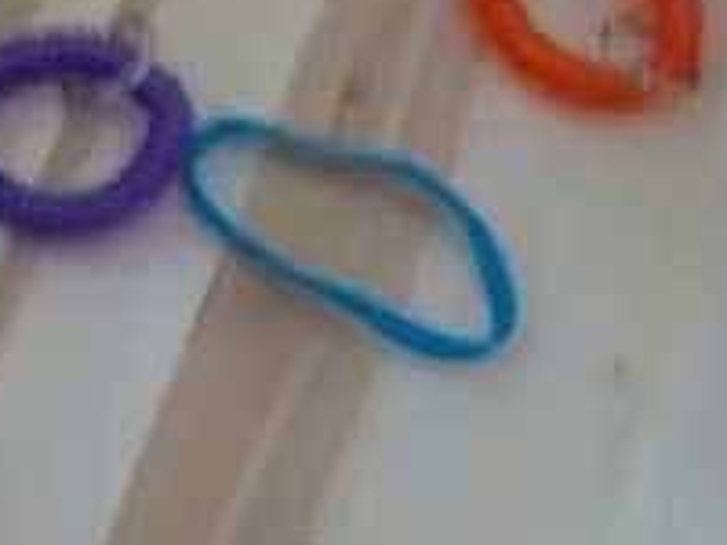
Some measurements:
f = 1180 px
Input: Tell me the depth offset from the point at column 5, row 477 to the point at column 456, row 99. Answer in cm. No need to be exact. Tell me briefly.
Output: By about 5 cm.
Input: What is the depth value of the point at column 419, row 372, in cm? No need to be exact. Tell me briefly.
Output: It's roughly 24 cm from the lens.
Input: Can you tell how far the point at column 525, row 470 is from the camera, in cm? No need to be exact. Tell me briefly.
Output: It's 24 cm away.
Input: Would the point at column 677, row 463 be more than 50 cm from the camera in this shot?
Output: No
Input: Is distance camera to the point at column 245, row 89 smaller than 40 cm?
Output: Yes
